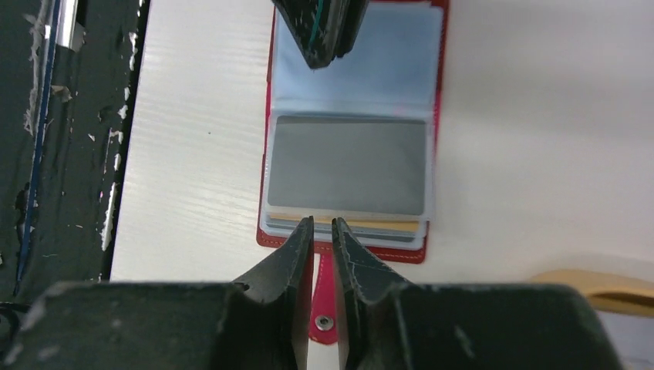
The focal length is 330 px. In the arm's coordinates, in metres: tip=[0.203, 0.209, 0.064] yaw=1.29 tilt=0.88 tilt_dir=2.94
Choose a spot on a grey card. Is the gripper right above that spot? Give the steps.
Grey card: pixel (348, 162)
Where the gripper would land: (329, 215)
Offset right in the image ≈ 0.011 m
Offset up in the image ≈ 0.030 m
Image right, in the arm's axes = (cos(yaw), sin(yaw)) = (cos(1.29), sin(1.29)) = (0.277, 0.961)
Image up, in the arm's axes = (-sin(yaw), cos(yaw)) = (-0.961, 0.277)
Move = offset right · image right + offset up · image up = 0.011 · (0.277, 0.961) + 0.030 · (-0.961, 0.277) = (-0.026, 0.019) m
Target = tip + move = (0.203, 0.209) + (-0.026, 0.019) = (0.177, 0.228) m
Distance to move = √((-0.026)² + 0.019²) = 0.032 m
Lined up (within 0.02 m)? 0.032 ≥ 0.02, so no
